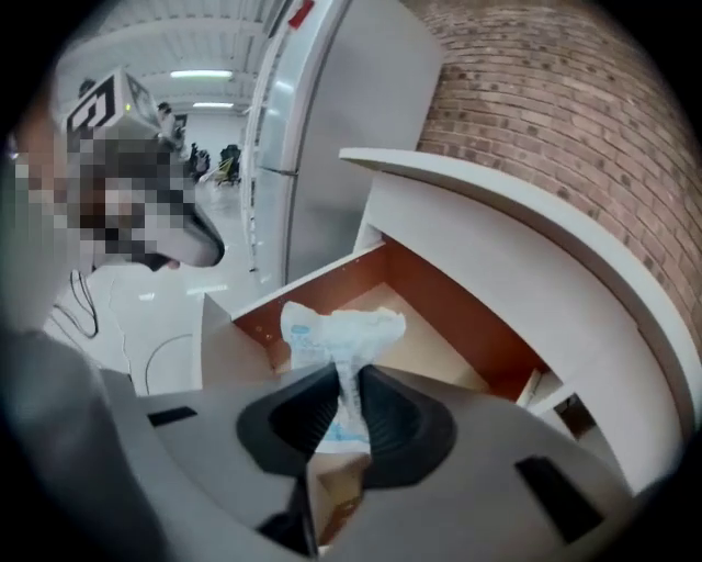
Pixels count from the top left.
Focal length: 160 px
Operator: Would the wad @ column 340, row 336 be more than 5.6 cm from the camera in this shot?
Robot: Yes
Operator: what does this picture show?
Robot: A wrist or handheld gripper camera view of black fingers holding a crumpled white, blue-printed piece of soft material over an open drawer in a white piece of furniture.
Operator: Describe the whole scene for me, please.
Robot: A gripper with black ribbed fingers is pinching a crumpled white wrapper or tissue with light blue print above an open drawer with reddish-brown inner sides. The drawer belongs to a white cabinet or desk against a brick-patterned wall, with a tall grey fridge-like unit beside it. On the left is another handheld or robotic device, partly pixelated, with a bright room with a shiny floor and ceiling lights behind it.
